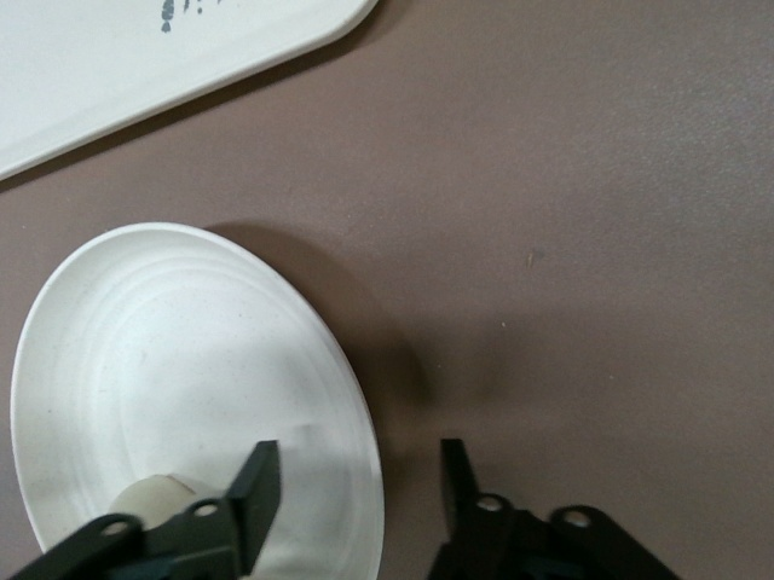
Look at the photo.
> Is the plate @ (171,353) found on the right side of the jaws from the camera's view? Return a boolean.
False
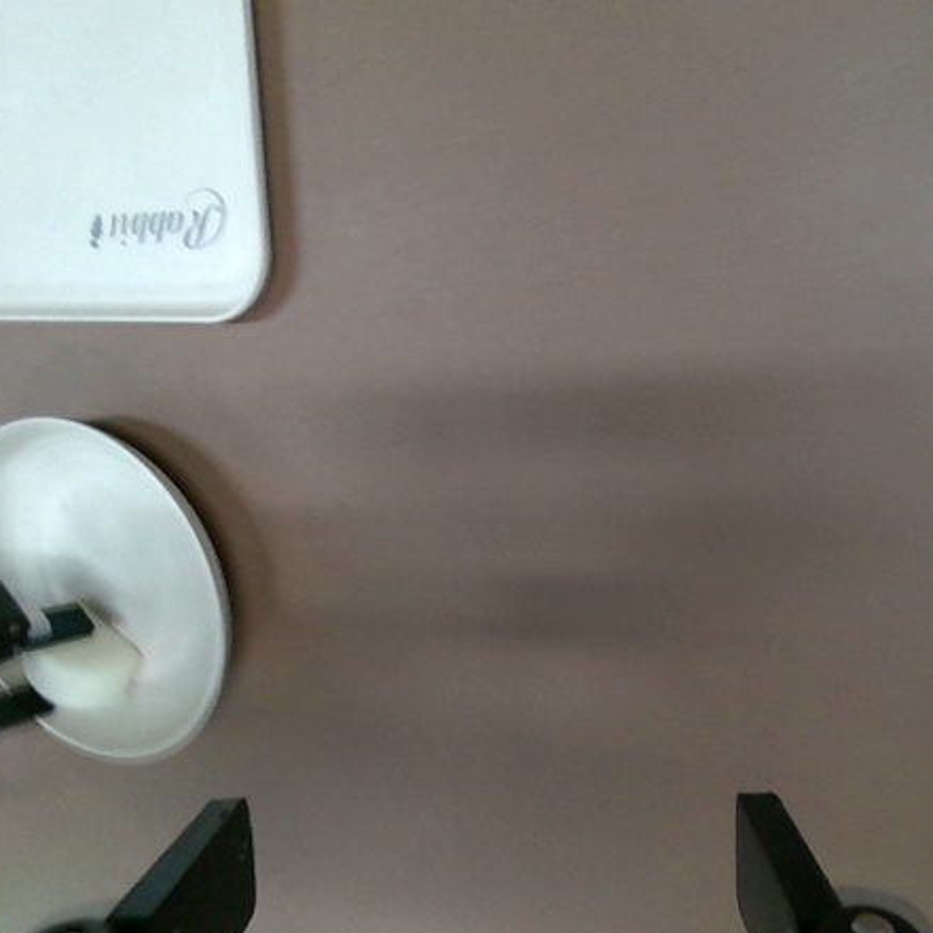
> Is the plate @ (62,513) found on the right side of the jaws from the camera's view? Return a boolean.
False
